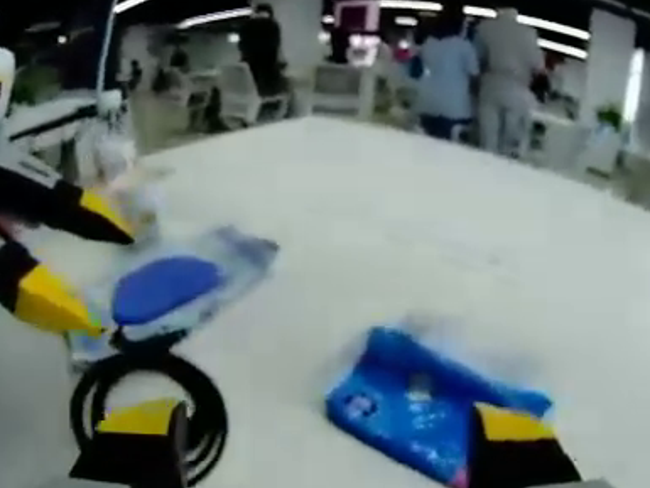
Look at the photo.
1. I want to know how far the surface at (455, 134) is from the camera.
about 2380 mm
2. i need the depth for the surface at (227, 348)
about 260 mm
3. In the actual world, the surface at (455, 134) is how far from the surface at (137, 193)?
about 2453 mm
4. At what distance from the camera does the surface at (277, 348) appear?
about 265 mm
5. Report the depth value at the surface at (262, 314).
about 298 mm
